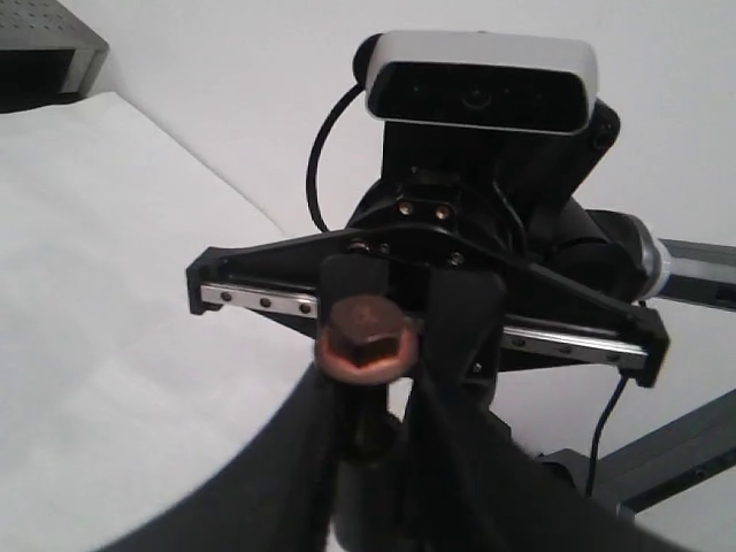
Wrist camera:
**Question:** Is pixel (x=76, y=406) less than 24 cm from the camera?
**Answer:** No.

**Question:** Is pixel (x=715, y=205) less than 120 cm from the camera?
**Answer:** Yes.

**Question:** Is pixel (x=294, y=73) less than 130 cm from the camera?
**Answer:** Yes.

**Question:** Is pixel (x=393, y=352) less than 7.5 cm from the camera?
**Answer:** No.

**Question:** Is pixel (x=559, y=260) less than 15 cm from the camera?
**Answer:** No.

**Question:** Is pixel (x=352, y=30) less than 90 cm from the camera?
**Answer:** Yes.

